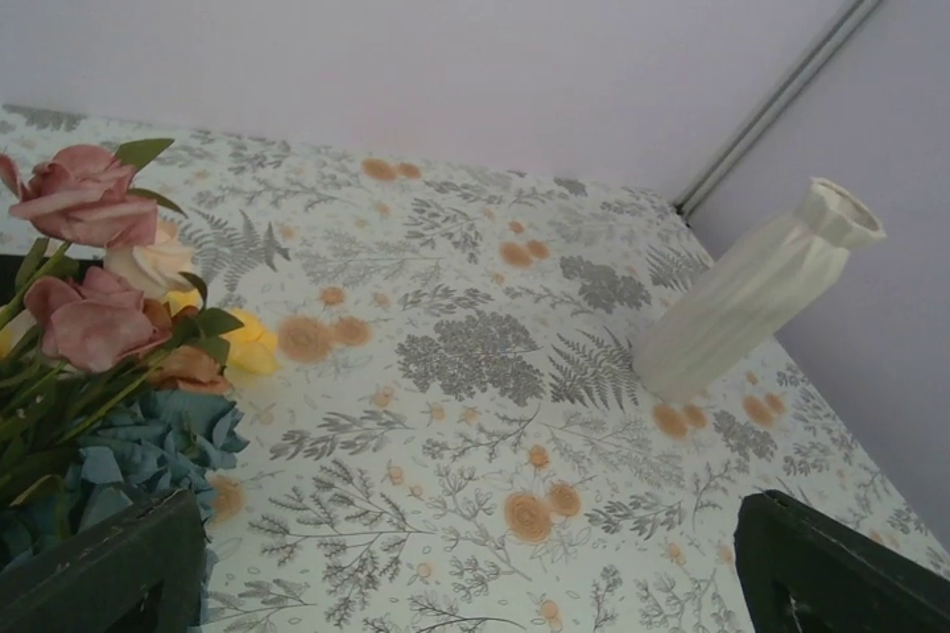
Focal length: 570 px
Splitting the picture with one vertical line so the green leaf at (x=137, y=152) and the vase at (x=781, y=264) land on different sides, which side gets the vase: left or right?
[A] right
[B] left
A
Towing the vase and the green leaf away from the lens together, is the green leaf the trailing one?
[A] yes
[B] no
A
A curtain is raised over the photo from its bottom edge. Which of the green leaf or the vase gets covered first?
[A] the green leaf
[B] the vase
B
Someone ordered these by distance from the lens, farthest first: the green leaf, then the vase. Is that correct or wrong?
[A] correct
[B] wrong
B
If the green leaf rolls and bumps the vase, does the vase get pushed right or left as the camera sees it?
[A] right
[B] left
A
